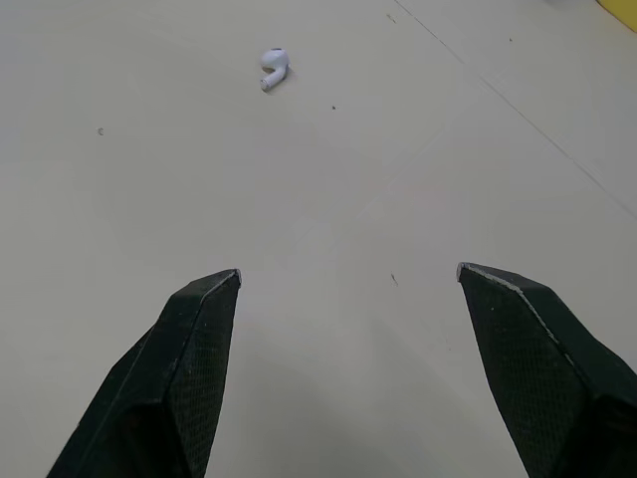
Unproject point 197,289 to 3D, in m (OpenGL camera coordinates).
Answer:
(-0.026, -0.010, -0.083)

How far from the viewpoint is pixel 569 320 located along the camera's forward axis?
0.068m

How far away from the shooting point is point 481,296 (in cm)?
9.0

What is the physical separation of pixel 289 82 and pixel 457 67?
0.458ft

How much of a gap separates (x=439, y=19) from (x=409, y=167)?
16.8 centimetres

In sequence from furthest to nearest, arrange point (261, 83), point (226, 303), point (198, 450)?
1. point (261, 83)
2. point (226, 303)
3. point (198, 450)

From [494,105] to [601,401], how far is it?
0.274m

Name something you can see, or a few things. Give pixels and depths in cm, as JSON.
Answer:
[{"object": "small earbud", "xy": [271, 68], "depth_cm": 23.7}]

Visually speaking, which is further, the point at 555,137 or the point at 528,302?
the point at 555,137

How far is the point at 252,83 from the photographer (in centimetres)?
23.2

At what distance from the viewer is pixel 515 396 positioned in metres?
0.074

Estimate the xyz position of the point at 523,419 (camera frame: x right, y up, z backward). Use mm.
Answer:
(38, -33, -71)

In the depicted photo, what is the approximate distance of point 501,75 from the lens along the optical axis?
0.302 m

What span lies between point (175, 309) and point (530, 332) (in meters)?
0.066

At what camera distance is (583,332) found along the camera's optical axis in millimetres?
65

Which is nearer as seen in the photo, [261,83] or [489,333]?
[489,333]

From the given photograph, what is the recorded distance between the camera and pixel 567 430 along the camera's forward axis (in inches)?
2.38

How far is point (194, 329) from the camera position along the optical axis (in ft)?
0.225
